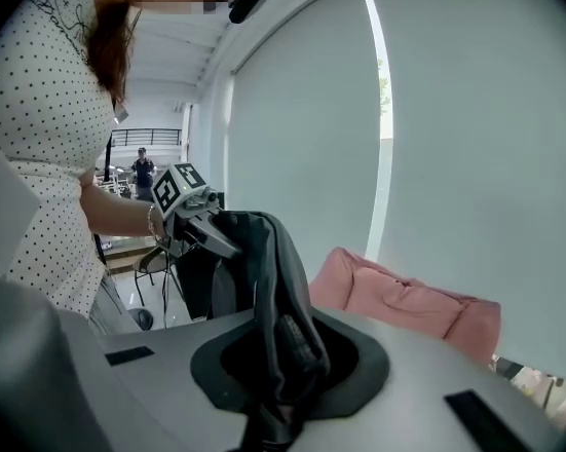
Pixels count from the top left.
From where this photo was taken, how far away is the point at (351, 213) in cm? around 61.0 centimeters
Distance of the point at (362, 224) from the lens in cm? around 58.1 centimeters
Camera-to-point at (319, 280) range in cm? around 53.0 centimeters
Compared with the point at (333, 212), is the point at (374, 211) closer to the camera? yes
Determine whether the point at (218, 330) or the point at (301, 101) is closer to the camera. the point at (218, 330)
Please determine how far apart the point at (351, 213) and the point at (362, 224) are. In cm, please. around 6.5 centimeters
